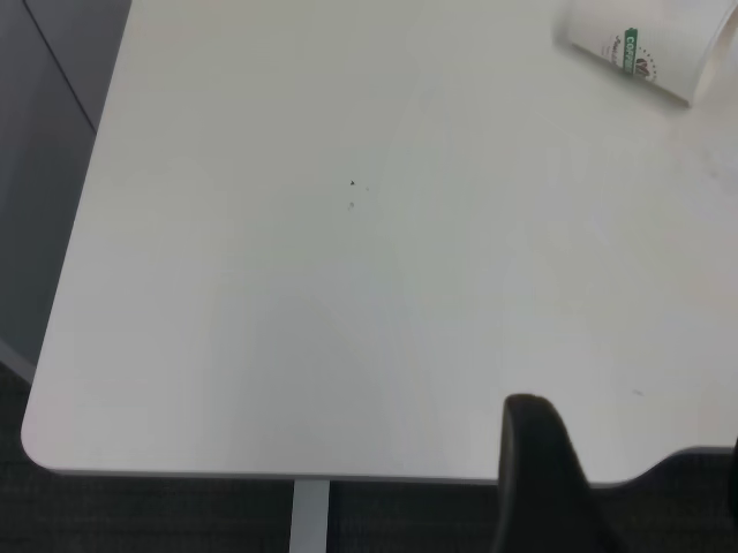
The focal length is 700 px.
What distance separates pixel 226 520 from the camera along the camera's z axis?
1352 millimetres

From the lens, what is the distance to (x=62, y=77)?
109.4 centimetres

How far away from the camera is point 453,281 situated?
0.54 metres

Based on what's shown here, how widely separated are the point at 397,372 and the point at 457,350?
1.83 inches

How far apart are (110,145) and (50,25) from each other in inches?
21.89

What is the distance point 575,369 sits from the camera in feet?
1.65

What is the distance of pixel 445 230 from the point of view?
558mm

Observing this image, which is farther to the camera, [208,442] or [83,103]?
[83,103]

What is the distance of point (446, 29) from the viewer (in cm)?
65.8

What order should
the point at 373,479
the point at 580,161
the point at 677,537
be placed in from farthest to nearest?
the point at 677,537 > the point at 580,161 > the point at 373,479

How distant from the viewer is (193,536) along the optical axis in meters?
1.34

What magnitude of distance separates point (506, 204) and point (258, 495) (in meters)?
0.99

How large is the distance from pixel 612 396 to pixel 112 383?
1.158 ft

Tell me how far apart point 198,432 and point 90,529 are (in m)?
1.02

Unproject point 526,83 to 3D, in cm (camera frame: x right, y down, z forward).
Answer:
(13.1, -17.8, 62.5)

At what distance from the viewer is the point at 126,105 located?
629 millimetres

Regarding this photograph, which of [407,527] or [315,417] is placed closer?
[315,417]

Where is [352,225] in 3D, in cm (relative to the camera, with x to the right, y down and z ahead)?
(-2.0, -4.8, 56.4)

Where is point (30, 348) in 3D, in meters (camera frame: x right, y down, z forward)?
(-0.451, 0.083, 0.929)

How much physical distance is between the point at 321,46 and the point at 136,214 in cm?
23.1

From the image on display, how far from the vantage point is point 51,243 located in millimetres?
1007

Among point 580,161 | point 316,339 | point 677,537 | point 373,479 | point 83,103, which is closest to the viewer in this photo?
point 373,479

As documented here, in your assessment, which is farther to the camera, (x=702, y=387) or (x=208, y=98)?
(x=208, y=98)
